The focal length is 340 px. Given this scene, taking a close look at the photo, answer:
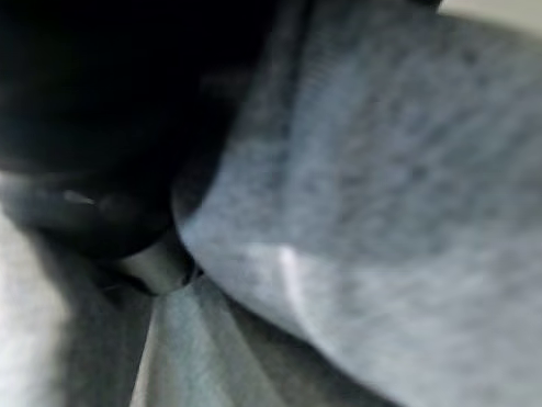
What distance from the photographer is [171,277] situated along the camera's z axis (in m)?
0.084

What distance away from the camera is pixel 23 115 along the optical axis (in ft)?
0.177

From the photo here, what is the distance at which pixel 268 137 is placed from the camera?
0.212ft

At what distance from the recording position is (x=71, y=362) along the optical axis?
64 millimetres

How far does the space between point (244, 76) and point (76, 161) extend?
34 mm

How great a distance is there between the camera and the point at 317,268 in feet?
0.197

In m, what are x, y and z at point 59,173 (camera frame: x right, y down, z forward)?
(-0.038, -0.005, 0.062)

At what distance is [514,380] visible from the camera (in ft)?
0.147

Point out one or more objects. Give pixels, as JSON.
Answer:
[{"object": "folds", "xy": [382, 213]}]

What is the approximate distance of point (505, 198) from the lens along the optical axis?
49 millimetres

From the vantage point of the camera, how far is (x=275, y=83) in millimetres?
65

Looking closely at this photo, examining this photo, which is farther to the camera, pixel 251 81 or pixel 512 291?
pixel 251 81

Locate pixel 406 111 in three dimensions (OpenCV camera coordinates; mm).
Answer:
(21, -14, 57)

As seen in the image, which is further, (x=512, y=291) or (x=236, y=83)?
(x=236, y=83)

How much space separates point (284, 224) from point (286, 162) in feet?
0.036

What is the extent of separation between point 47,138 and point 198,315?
0.046 m
